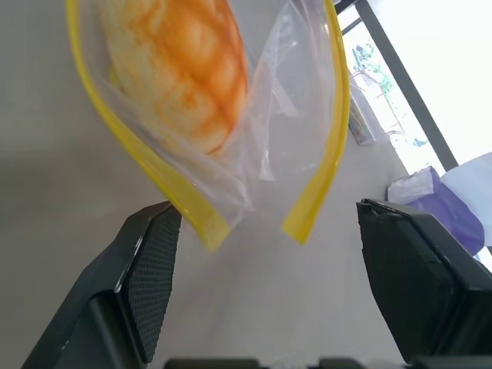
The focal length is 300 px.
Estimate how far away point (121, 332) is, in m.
0.060
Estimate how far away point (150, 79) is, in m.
0.105
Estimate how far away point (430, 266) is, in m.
0.062
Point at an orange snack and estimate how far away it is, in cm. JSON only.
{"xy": [177, 51], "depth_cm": 10.2}
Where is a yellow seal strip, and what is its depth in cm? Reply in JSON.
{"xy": [180, 199], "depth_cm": 8.9}
